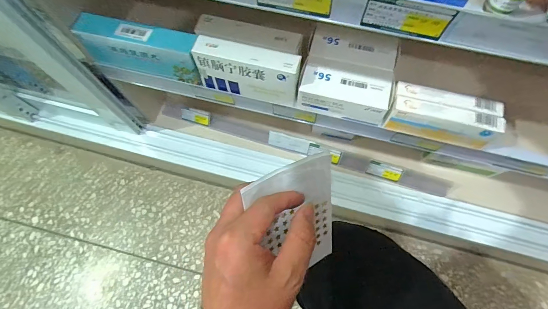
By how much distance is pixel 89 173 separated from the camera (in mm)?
817

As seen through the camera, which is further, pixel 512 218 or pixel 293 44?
pixel 512 218

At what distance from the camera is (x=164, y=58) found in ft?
1.453

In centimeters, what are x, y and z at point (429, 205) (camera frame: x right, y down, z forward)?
(31.3, 10.1, 62.3)

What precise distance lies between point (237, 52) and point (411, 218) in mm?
474

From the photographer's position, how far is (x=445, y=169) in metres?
0.647

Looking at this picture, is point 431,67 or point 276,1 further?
point 431,67

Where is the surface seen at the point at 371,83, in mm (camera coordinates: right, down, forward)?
(133, -96, 423)

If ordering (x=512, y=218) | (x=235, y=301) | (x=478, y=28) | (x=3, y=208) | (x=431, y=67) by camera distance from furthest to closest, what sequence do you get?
1. (x=3, y=208)
2. (x=512, y=218)
3. (x=431, y=67)
4. (x=478, y=28)
5. (x=235, y=301)

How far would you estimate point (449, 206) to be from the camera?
0.616 metres

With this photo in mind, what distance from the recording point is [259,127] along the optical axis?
26.83 inches

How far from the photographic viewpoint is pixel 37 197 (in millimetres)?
813

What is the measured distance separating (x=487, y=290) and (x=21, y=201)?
45.36 inches

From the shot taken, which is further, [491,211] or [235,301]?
[491,211]

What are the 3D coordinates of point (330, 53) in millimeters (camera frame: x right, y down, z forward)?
(80, -143, 440)

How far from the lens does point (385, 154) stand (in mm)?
663

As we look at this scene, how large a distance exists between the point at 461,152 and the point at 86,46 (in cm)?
59.2

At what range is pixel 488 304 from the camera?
0.677 meters

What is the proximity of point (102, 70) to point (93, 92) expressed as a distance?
4.3cm

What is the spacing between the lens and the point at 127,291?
0.696 m

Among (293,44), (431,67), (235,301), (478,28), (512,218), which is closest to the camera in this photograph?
(235,301)

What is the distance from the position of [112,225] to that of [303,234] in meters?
0.675

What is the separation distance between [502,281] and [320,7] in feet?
2.433
